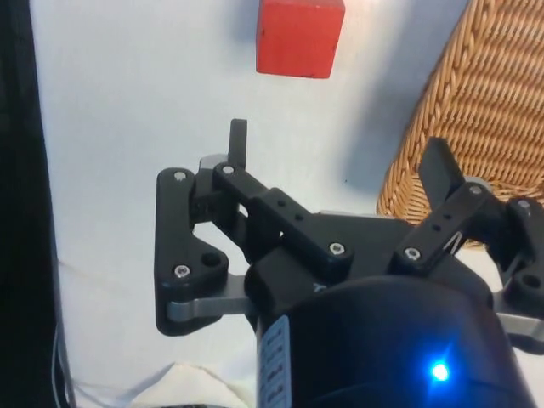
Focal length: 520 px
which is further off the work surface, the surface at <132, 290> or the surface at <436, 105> the surface at <436, 105>
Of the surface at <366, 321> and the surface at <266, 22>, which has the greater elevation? the surface at <366, 321>
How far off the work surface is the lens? about 361 millimetres
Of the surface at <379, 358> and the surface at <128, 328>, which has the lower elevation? the surface at <128, 328>
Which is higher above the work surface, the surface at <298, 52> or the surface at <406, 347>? the surface at <406, 347>
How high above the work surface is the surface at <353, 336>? about 300 millimetres
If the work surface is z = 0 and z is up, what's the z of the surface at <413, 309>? about 294 millimetres
